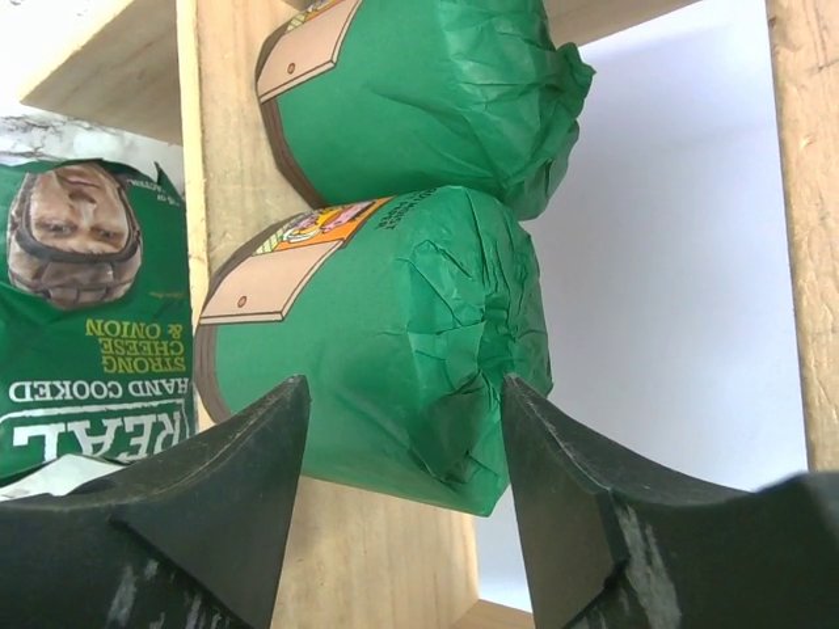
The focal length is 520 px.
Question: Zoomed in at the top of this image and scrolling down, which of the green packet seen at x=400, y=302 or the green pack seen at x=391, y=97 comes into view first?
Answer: The green pack.

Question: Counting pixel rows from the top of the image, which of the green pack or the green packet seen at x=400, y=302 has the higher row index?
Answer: The green packet.

